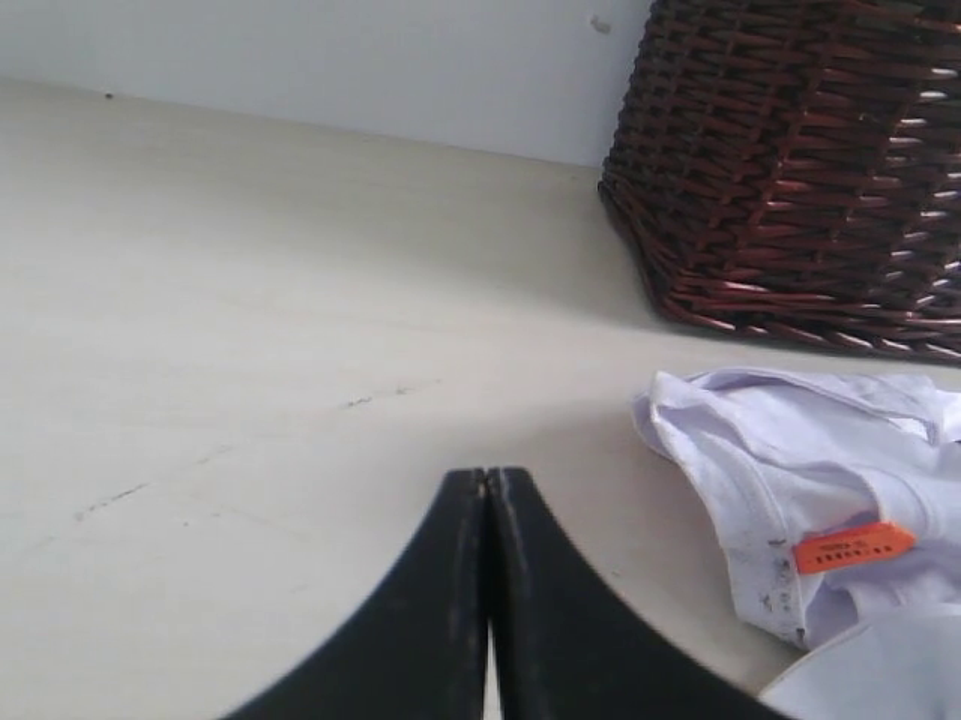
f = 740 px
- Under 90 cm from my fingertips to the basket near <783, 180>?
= Yep
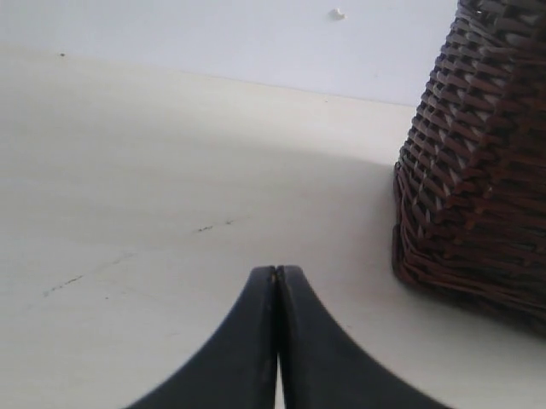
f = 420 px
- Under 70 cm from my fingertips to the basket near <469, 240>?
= Yep
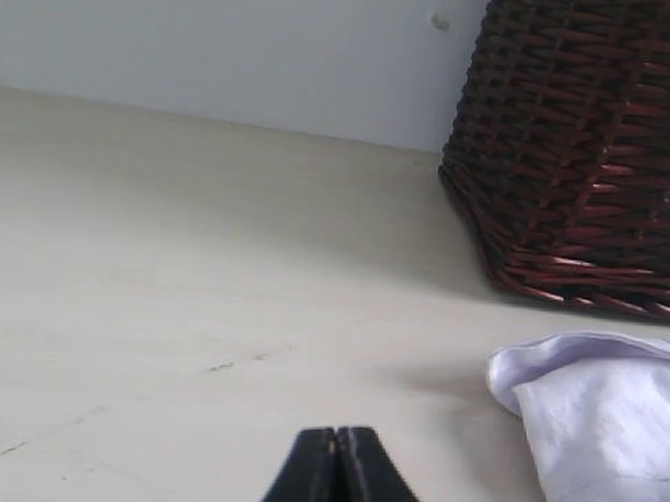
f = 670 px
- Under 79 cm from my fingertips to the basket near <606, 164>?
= Yep
